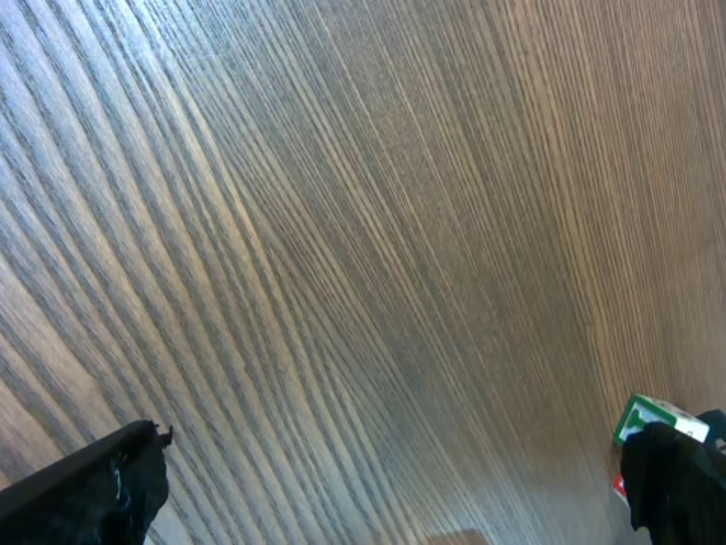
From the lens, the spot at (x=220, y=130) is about 166 millimetres away.
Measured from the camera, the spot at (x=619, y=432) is 266 millimetres away.
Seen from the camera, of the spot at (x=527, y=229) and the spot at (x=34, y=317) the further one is the spot at (x=527, y=229).
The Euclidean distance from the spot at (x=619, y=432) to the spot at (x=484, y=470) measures 89 millimetres.
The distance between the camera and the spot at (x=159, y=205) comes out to 166 millimetres.
